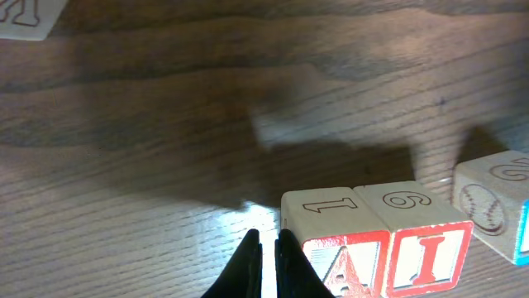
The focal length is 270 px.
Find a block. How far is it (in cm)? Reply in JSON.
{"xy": [491, 177], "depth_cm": 10.4}
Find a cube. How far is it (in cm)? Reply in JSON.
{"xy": [340, 232], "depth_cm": 8.4}
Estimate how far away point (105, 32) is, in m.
0.081
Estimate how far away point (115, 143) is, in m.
0.092
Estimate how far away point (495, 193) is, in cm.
9.9
